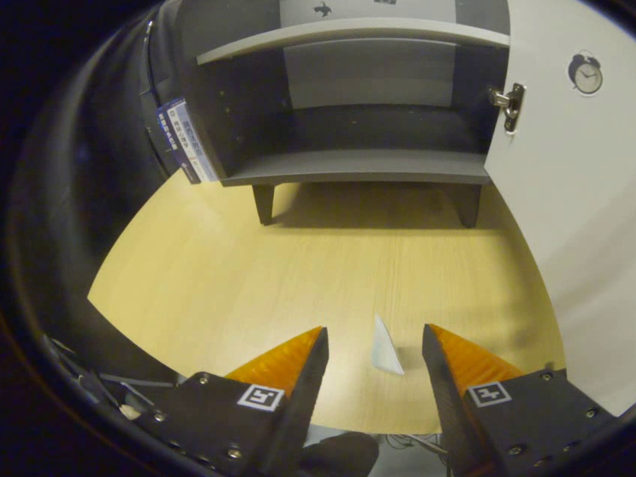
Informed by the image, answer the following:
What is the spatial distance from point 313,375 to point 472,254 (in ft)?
0.90

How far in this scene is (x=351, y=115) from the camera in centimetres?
38.7

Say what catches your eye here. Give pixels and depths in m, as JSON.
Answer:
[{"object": "open cabinet", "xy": [357, 165], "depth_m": 0.269}, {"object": "bench", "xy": [312, 273], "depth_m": 0.315}]

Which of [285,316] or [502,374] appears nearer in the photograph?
[502,374]

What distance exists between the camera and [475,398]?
0.171 ft

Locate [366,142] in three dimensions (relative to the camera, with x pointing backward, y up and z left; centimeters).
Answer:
(-30.6, 15.2, -6.1)

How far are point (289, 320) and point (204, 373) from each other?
206mm

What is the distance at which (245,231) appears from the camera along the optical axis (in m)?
0.40

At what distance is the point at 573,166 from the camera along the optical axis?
80 mm

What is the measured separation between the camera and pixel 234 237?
0.39 m

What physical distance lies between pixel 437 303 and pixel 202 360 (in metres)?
0.32

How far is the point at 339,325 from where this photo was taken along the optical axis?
10.35 inches

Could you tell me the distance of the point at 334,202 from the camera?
0.39 metres

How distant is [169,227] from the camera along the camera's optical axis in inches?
18.15

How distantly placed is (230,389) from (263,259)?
28.1 centimetres

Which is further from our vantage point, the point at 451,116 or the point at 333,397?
the point at 451,116

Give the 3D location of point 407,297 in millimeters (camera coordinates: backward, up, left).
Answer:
(-264, -80, -102)

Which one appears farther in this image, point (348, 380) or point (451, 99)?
point (451, 99)
